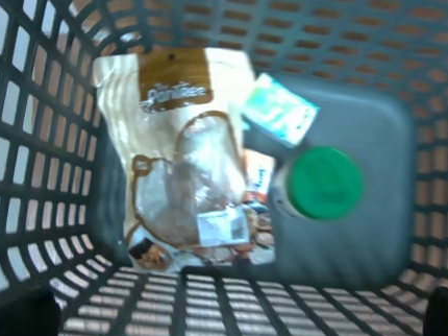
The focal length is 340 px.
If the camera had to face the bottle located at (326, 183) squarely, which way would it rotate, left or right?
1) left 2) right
2
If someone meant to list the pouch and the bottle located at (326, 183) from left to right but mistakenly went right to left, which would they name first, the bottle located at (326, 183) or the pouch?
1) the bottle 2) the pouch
1
